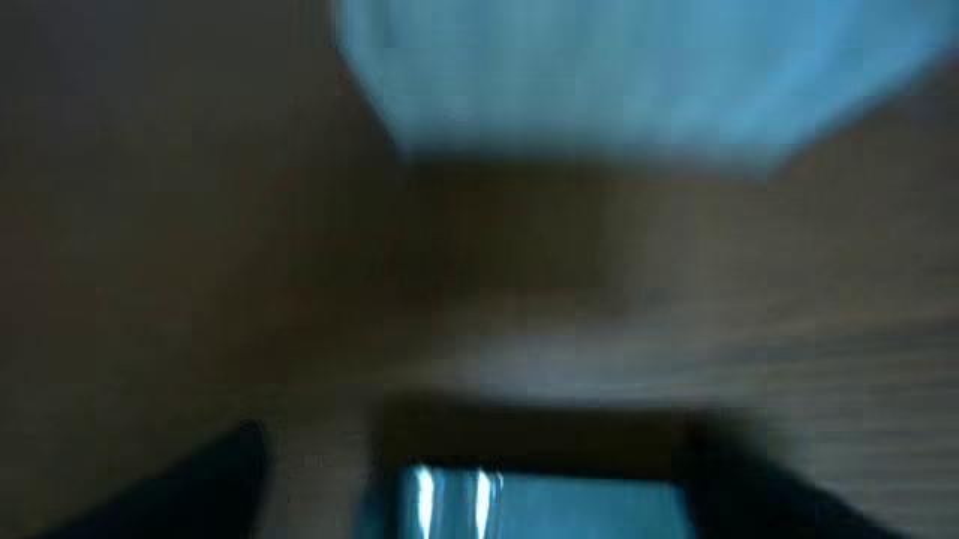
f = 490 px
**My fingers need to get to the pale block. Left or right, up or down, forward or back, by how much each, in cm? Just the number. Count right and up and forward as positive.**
(5.7, 6.3, 13.0)

